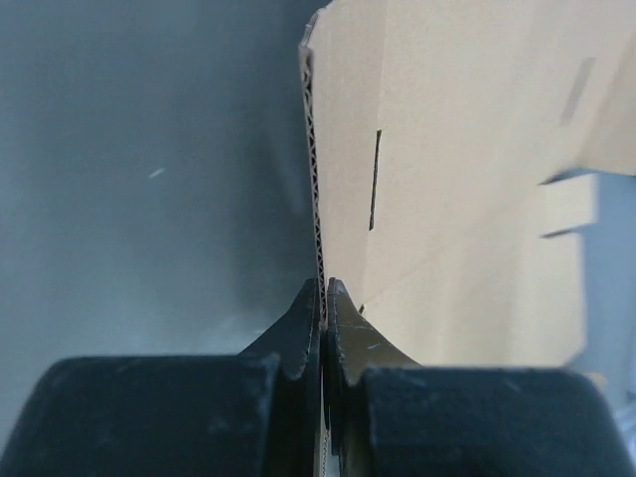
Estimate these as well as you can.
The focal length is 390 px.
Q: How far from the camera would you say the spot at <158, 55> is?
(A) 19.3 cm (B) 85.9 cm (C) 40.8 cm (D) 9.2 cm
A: (A) 19.3 cm
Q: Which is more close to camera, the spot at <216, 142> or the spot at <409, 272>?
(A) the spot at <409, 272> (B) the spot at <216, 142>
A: (B) the spot at <216, 142>
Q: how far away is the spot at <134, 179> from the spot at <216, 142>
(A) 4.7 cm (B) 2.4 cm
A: (A) 4.7 cm
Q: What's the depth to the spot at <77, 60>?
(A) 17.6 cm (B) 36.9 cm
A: (A) 17.6 cm
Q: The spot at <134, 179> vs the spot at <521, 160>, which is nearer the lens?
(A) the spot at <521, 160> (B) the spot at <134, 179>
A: (B) the spot at <134, 179>
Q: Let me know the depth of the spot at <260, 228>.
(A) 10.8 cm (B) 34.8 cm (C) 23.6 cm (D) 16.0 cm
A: (C) 23.6 cm
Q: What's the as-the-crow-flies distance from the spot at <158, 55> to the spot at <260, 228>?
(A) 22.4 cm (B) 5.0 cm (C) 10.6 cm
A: (C) 10.6 cm
